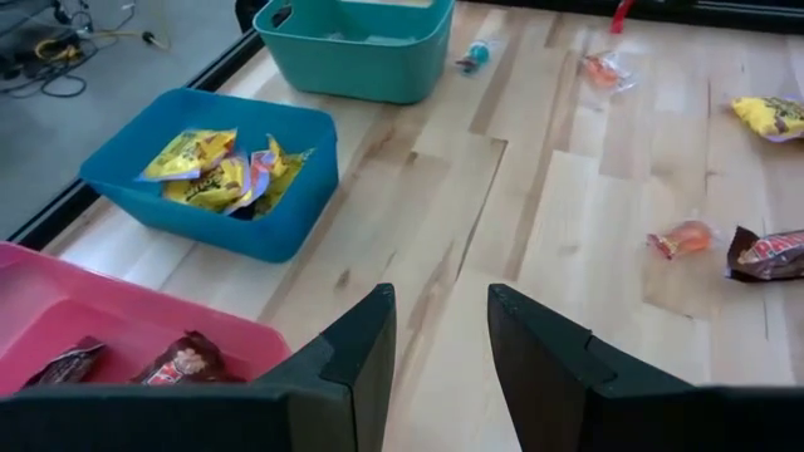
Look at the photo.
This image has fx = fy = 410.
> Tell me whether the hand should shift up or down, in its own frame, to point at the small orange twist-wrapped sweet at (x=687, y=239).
The gripper should go down.
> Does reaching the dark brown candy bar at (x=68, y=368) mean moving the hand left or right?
Left, judging by the image.
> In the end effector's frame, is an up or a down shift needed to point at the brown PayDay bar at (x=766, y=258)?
Move down.
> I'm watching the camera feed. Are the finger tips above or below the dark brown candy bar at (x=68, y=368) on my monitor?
In the photo, the finger tips are above the dark brown candy bar at (x=68, y=368).
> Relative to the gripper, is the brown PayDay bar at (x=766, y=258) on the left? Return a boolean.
false
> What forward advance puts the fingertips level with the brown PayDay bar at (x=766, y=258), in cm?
Roughly 16.1 cm.
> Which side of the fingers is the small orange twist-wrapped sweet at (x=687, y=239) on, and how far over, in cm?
Close to 20.8 cm to the right.
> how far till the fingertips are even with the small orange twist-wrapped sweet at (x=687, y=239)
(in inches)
About 7.7 in.
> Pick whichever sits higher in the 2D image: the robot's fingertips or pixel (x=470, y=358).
The robot's fingertips are higher in the 2D image.
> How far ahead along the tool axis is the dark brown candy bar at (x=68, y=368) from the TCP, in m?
I'd say 0.125 m.
